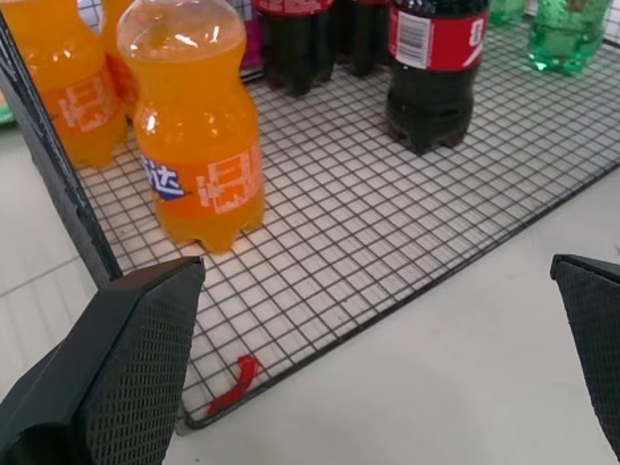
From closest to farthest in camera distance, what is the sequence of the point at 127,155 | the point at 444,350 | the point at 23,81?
1. the point at 23,81
2. the point at 444,350
3. the point at 127,155

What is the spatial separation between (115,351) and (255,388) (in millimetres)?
172

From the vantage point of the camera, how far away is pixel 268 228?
31.4 centimetres

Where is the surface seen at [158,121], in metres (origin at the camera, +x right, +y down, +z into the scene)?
(-0.072, -0.053, 0.249)

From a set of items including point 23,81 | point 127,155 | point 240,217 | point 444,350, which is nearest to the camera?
point 23,81

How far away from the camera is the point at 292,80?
411mm

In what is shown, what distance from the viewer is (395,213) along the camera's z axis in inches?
12.47

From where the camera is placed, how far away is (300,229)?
31.1 centimetres

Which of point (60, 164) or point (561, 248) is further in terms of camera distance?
point (561, 248)

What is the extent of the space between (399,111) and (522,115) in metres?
0.114

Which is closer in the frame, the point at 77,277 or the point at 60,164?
the point at 60,164

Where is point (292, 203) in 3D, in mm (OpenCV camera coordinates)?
(-11, -18, 329)

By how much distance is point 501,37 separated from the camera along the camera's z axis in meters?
0.495

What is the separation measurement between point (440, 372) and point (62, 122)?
0.856 ft

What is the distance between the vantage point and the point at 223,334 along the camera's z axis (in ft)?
0.844

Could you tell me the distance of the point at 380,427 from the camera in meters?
0.218

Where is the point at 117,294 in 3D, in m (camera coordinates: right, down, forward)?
(-0.029, 0.009, 0.080)

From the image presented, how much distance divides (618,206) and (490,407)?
0.172 metres

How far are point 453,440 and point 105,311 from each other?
0.178 metres

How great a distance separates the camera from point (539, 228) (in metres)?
0.302

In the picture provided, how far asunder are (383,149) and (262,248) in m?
0.125

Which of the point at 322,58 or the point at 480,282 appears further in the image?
the point at 322,58

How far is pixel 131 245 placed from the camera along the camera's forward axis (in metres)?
0.306
